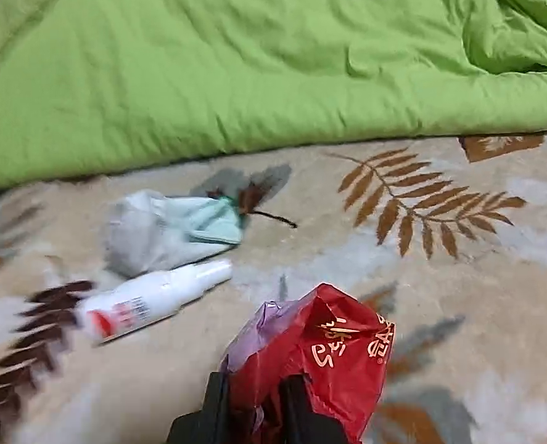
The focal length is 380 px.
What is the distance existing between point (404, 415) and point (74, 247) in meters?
0.28

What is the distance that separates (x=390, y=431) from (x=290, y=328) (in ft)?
0.31

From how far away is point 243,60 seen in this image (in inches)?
15.88

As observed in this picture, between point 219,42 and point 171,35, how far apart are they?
0.06 meters

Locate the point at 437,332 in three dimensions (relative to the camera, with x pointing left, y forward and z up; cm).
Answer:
(-9.3, 19.1, -5.9)

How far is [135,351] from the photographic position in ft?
0.68

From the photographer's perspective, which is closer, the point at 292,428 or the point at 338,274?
the point at 292,428

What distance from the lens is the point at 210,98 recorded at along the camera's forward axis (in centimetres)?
37.3

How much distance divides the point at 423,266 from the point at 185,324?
0.16 meters

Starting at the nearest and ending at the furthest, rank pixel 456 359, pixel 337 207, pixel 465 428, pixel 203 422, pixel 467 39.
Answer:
pixel 203 422, pixel 465 428, pixel 456 359, pixel 337 207, pixel 467 39

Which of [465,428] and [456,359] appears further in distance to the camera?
[456,359]

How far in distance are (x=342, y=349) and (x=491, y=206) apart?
8.64 inches

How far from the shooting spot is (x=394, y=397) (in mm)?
165

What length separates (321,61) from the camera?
0.39 meters

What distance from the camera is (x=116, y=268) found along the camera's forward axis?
245 millimetres

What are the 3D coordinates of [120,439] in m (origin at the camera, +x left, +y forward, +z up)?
(0.080, 0.162, -0.112)

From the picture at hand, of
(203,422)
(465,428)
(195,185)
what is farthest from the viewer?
(195,185)

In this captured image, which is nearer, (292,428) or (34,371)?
(292,428)

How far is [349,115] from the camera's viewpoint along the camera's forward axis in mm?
355

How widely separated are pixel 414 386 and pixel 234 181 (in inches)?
9.25

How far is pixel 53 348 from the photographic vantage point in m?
0.21

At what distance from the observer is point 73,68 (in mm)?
379

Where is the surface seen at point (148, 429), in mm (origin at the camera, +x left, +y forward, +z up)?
(65, 167, -106)
